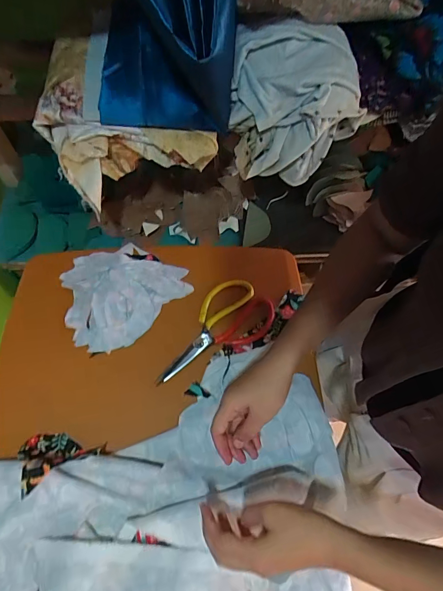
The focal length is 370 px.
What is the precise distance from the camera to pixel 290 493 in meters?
0.422

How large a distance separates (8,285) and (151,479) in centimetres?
57.2

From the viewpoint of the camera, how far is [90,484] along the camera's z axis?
0.460m

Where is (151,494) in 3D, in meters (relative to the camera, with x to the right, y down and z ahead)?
(-0.087, 0.246, 0.459)

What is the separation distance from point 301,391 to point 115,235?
0.482 metres

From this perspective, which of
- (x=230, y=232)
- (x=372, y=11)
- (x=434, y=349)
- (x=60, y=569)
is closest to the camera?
(x=434, y=349)

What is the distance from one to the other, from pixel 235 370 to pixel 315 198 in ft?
1.416

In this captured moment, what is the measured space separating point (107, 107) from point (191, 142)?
0.119 m

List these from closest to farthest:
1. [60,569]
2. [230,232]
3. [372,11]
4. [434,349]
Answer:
[434,349]
[60,569]
[372,11]
[230,232]

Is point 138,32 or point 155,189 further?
point 155,189

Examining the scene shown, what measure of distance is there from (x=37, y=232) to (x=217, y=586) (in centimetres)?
69.2

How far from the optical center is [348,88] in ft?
1.628

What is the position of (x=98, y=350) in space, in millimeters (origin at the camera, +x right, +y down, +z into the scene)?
(-187, 84, 564)

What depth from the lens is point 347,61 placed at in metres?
0.494

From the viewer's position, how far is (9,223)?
0.772 m

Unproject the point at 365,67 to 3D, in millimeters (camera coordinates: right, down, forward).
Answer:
(208, -329, 534)

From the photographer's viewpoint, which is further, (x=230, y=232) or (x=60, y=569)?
(x=230, y=232)

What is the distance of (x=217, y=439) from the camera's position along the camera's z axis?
40.2cm

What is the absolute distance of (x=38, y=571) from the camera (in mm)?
436

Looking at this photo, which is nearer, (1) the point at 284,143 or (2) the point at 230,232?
(1) the point at 284,143

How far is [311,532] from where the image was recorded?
1.051ft

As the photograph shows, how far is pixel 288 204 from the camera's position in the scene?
2.607ft

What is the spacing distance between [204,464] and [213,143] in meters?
0.436
